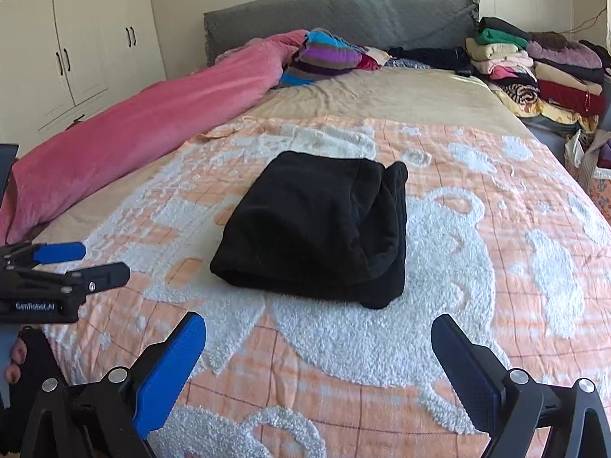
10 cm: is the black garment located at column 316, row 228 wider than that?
Yes.
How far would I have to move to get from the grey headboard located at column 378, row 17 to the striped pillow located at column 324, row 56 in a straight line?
Approx. 93.3 cm.
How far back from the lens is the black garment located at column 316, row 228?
Approx. 27.7 cm.
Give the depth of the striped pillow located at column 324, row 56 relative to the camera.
Approx. 107.6 cm.
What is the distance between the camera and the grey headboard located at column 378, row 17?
Approx. 149.0 cm.
